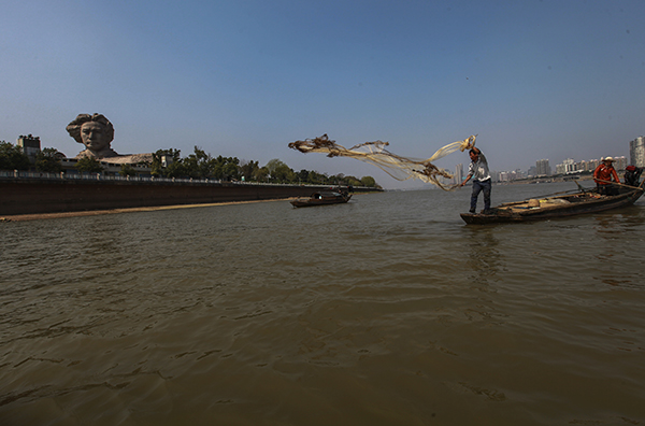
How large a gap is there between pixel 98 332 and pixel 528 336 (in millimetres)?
5436

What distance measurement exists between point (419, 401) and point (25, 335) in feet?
17.1

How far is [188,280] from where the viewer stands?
618 centimetres

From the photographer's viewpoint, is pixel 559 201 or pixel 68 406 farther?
pixel 559 201

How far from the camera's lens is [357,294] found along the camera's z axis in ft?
15.8

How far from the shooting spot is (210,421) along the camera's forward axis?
2262mm

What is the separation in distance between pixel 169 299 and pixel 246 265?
7.79ft

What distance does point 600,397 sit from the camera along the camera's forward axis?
2.26 metres

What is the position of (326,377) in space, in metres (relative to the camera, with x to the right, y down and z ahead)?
(0.04, 1.56, 2.72)

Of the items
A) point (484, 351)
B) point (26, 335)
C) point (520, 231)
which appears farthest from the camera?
point (520, 231)

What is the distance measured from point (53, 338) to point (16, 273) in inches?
222

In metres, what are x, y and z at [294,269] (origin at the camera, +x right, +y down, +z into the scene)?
(-0.66, 1.30, 6.62)

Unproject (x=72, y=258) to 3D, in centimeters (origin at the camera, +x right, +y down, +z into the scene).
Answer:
(-790, 144, 908)

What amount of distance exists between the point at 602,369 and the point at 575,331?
2.49 feet

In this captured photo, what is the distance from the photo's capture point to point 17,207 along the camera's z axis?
33.1 meters

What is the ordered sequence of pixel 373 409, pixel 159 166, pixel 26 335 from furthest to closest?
pixel 159 166 > pixel 26 335 > pixel 373 409

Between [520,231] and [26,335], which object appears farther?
[520,231]

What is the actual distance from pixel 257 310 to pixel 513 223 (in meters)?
11.9

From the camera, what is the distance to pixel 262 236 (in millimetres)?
12477

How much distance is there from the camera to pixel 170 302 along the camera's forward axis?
4.91m

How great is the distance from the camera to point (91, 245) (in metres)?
11.5

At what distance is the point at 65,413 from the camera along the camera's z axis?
246 centimetres

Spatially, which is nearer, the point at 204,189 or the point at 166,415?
the point at 166,415
